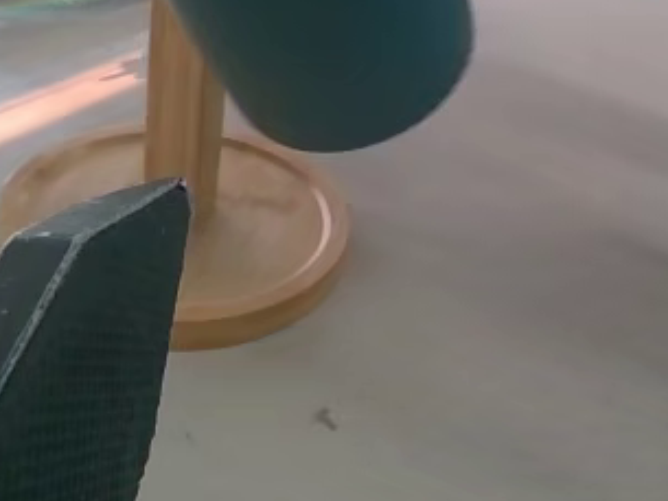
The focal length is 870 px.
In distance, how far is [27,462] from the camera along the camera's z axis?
66mm

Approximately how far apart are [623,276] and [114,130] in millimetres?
204

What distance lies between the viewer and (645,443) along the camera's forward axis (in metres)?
0.260

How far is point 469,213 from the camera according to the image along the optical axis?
0.355 metres

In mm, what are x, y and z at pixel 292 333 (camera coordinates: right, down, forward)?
(-12, 26, 283)

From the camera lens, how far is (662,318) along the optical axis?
312 millimetres

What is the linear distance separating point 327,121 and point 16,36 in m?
0.281

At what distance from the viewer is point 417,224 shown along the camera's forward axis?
1.128 feet

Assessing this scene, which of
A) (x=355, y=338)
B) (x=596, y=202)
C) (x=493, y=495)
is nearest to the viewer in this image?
(x=493, y=495)

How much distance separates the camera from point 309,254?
307 mm

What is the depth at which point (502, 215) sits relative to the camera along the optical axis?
1.174 ft

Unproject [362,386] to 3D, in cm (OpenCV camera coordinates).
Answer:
(0.9, 4.0, 26.7)

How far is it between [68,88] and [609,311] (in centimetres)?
26.0

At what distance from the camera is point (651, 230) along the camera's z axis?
360mm

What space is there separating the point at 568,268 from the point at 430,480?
0.126 m

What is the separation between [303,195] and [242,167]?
0.029 metres

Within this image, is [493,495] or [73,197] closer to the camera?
[493,495]

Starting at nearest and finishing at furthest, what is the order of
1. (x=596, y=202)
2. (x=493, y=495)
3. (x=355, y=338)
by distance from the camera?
(x=493, y=495)
(x=355, y=338)
(x=596, y=202)

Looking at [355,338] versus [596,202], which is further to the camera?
[596,202]

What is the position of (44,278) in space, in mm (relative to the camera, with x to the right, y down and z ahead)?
(-23, 2, 72)

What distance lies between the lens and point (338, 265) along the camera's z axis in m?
0.306

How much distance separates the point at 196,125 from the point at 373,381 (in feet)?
0.345
